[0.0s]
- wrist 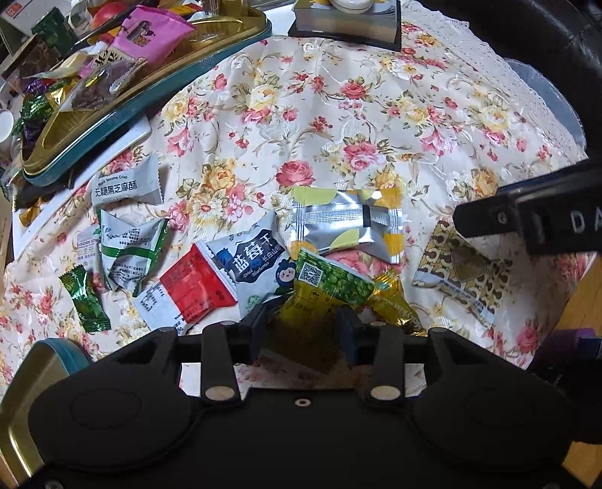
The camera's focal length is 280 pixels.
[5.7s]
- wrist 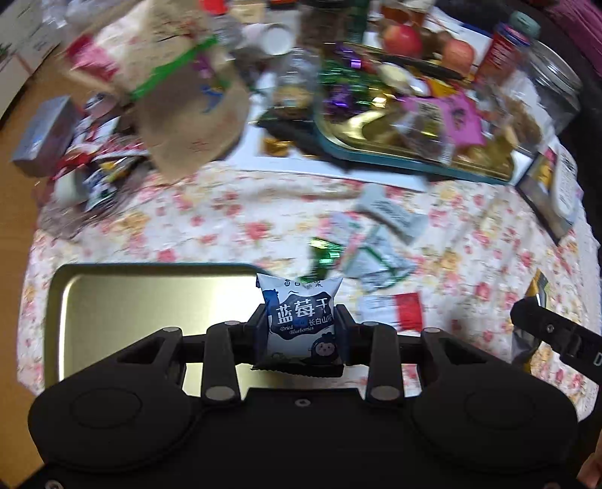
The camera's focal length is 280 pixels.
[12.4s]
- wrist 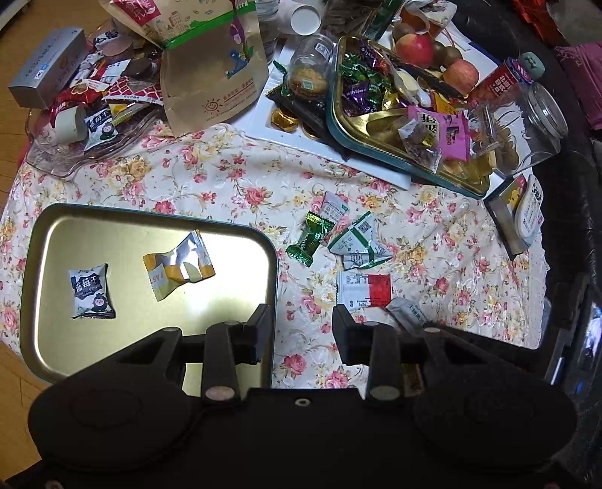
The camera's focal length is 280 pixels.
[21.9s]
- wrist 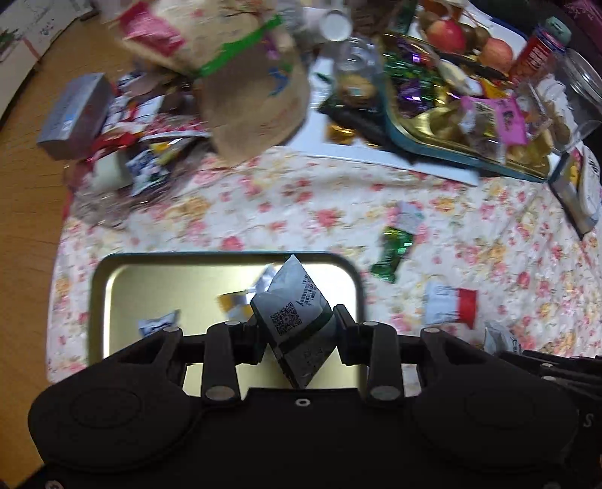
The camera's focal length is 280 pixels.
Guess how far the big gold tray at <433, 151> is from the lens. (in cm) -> roughly 28.3 centimetres
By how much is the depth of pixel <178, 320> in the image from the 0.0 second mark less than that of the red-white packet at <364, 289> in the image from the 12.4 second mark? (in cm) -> 15.2 centimetres
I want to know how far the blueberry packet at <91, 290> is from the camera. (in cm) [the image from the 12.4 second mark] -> roughly 23.5 centimetres
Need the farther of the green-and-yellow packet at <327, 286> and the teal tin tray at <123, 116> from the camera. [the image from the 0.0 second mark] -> the teal tin tray
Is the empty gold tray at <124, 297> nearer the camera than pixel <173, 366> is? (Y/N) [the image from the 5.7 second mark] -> N
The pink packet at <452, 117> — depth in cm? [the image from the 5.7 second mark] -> roughly 28.3 centimetres
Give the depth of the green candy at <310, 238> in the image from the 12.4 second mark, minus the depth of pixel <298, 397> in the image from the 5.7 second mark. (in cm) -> 24.7 centimetres
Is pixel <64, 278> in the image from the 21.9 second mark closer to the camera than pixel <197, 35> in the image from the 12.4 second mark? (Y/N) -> N
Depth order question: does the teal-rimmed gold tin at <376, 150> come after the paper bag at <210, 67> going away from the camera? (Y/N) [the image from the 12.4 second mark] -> Y
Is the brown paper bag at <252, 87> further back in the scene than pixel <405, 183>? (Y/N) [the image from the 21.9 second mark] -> N
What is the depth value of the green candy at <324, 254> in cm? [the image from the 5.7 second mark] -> roughly 27.7 centimetres
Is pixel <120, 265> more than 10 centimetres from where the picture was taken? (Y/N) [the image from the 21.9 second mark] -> Y
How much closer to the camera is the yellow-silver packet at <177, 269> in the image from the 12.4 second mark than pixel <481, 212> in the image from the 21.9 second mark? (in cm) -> 4.3 centimetres
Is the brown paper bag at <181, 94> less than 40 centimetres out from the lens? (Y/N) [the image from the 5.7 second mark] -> Y
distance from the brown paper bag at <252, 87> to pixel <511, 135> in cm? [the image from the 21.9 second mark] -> roughly 33.5 centimetres
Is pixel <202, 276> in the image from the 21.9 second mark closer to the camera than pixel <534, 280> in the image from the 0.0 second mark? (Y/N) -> N
